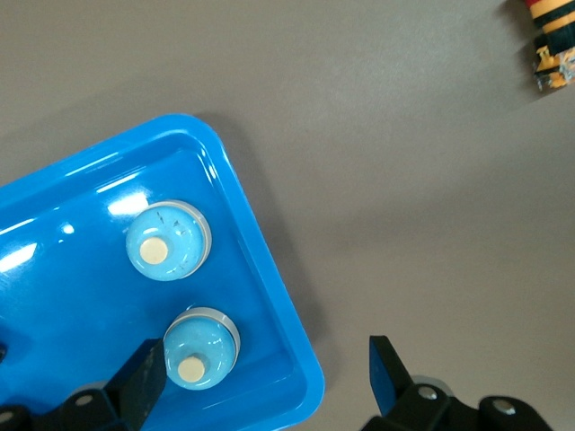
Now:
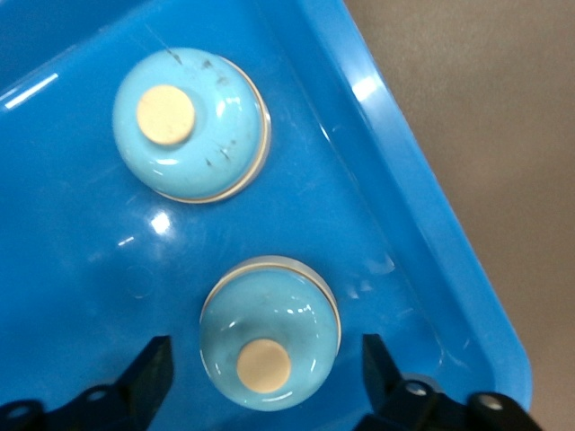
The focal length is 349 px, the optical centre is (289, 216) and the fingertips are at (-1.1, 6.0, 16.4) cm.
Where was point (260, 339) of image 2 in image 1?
[192, 355]
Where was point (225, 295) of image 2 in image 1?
[177, 330]
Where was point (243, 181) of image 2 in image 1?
[192, 272]
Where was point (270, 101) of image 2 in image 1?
[212, 227]
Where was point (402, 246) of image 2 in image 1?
[271, 313]
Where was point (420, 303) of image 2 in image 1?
[282, 341]
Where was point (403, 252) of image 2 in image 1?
[271, 315]
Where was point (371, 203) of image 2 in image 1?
[260, 286]
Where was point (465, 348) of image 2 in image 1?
[297, 368]
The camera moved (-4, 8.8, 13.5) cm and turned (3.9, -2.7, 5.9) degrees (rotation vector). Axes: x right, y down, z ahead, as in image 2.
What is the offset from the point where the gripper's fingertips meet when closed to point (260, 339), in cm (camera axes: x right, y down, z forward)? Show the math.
Same point in image 1: (192, 355)
Lens distortion: small
Corrected for the turn = (192, 355) rotated by (-3.9, 2.7, -5.9) degrees = (223, 390)
Parallax in y = 390 - 339 = 51 px
Pixels from centre = 390 - 216 = 174 px
Depth = (focal length * move down - pixels from centre * move ahead) / parallax = (349 * 8.8 - 174 * 13.5) / 51 = (3071.2 - 2349) / 51 = 722.2 / 51 = 14.2 cm
Right of the camera = (x - centre x) * depth / focal length = (260 - 289) * 14.2 / 349 = -1.2 cm
Down from the camera = (y - centre y) * depth / focal length = (339 - 216) * 14.2 / 349 = 5.0 cm
Offset = (right, down, depth) - fingertips = (-1.2, 5.0, 14.2) - (-1.1, 6.0, 16.4) = (-0.1, -1.0, -2.2) cm
Between the fingers? maybe
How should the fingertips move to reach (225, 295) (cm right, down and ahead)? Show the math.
Same point in image 1: (177, 330)
Lens distortion: small
Corrected for the turn = (177, 330) rotated by (-3.9, 2.7, -5.9) degrees = (206, 366)
Parallax in y = 366 - 295 = 71 px
Pixels from centre = 366 - 216 = 150 px
Depth = (focal length * move down - pixels from centre * move ahead) / parallax = (349 * 8.8 - 150 * 13.5) / 71 = (3071.2 - 2025) / 71 = 1046.2 / 71 = 14.7 cm
Right of the camera = (x - centre x) * depth / focal length = (225 - 289) * 14.7 / 349 = -2.7 cm
Down from the camera = (y - centre y) * depth / focal length = (295 - 216) * 14.7 / 349 = 3.3 cm
Offset = (right, down, depth) - fingertips = (-2.7, 3.3, 14.7) - (-1.1, 6.0, 16.4) = (-1.6, -2.7, -1.7) cm
Between the fingers? no
